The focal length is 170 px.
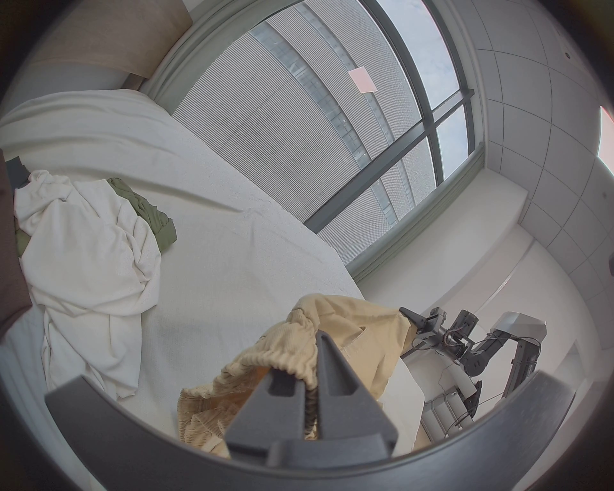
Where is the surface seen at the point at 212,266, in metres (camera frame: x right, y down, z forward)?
(-0.181, 0.040, 0.296)

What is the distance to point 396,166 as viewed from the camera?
4.466ft

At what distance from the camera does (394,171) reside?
4.552 ft

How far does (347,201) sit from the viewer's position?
4.497 feet

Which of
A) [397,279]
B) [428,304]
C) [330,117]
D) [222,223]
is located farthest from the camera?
[397,279]

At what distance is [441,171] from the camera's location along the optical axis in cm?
157.4

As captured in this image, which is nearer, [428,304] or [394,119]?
[394,119]

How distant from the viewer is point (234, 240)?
414 millimetres

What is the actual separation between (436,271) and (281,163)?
1962 millimetres

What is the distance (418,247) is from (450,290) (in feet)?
2.118

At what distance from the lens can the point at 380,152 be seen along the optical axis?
1312 mm

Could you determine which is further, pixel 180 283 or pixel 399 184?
pixel 399 184

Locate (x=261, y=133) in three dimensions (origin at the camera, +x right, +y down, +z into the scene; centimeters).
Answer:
(-29.3, -75.2, 94.9)

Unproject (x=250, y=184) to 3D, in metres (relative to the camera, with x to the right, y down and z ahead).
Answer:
(-0.311, -0.351, 0.884)

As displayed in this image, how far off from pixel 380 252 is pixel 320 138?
135.8 centimetres

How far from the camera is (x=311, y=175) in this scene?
1270 mm

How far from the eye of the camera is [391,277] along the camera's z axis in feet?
6.188

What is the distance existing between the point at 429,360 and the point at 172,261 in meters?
2.795

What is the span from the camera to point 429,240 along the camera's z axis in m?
1.761

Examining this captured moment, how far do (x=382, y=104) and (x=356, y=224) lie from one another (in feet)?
3.759

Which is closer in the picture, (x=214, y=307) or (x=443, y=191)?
(x=214, y=307)

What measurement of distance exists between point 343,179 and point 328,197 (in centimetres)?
20.8

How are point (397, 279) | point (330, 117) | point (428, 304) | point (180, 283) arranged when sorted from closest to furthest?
1. point (180, 283)
2. point (330, 117)
3. point (428, 304)
4. point (397, 279)
